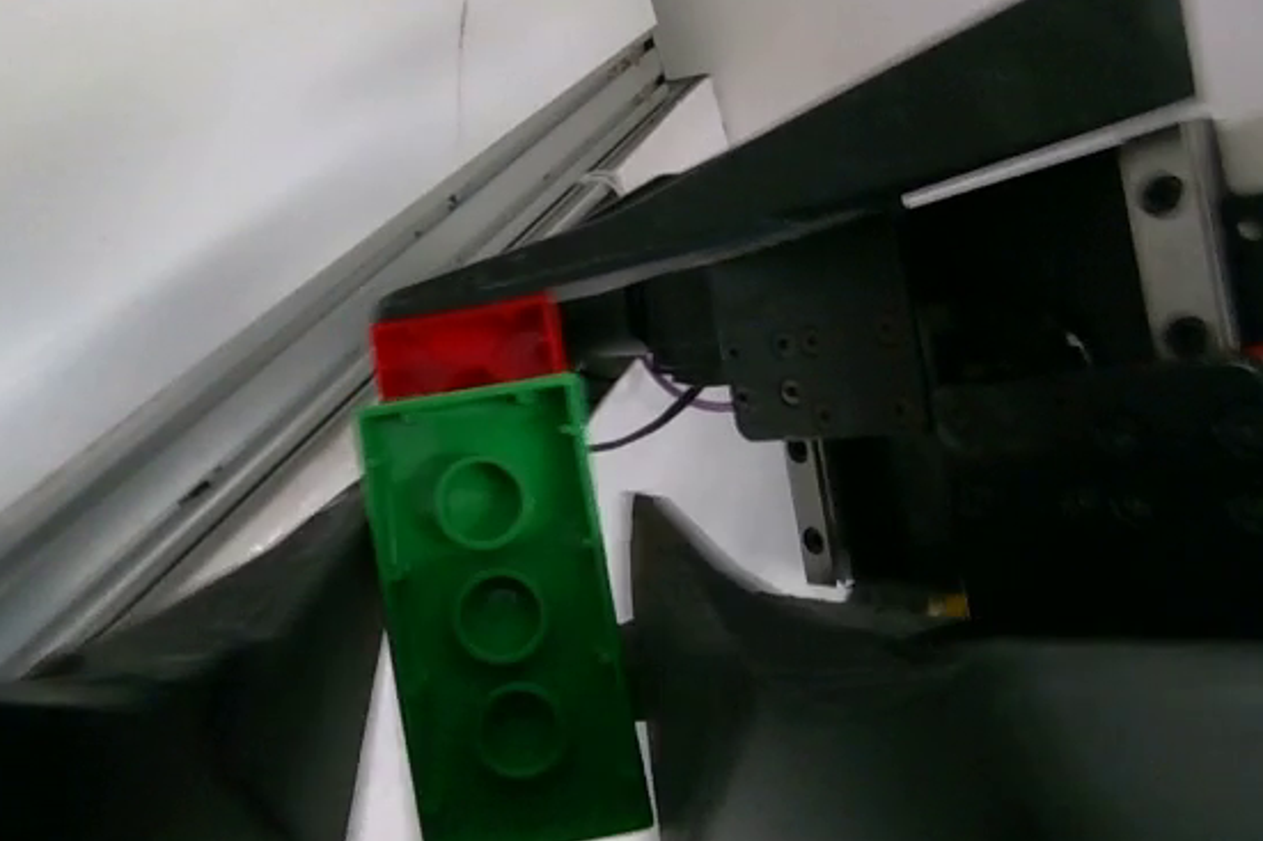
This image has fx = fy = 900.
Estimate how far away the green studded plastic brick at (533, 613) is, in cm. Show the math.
Actual span: about 3.0 cm
Edge pixels: (391, 636), (611, 601)
Span in pixels = sqrt((611 - 391)^2 + (636 - 601)^2) = 223 px
Distance = focal length * actual span / span in pixels = 900 * 3.0 / 223 = 12.1 cm
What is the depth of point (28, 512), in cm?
31.7
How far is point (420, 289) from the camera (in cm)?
15.3
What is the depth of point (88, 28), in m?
0.333
